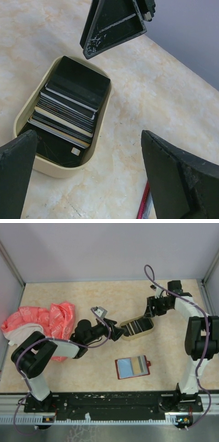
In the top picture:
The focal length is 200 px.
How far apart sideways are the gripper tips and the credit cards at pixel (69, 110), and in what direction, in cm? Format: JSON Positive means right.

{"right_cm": -2.7}

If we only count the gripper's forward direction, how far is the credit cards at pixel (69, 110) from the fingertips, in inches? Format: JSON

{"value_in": 4.0}

